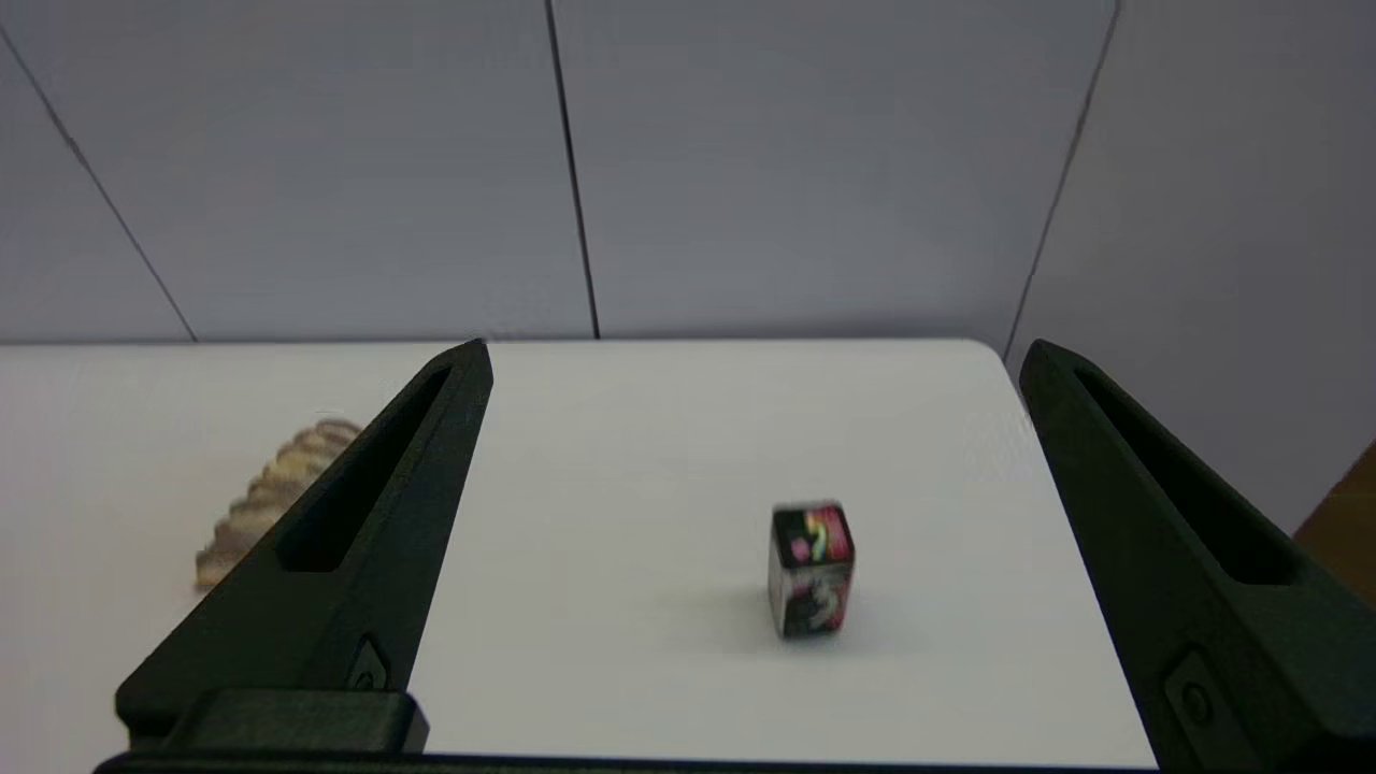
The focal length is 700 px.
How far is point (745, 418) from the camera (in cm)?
57.7
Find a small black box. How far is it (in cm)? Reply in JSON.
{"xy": [812, 567], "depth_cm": 37.1}
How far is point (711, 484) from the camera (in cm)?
52.3
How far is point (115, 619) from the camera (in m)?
0.45
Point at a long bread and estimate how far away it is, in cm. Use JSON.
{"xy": [269, 496], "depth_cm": 46.5}
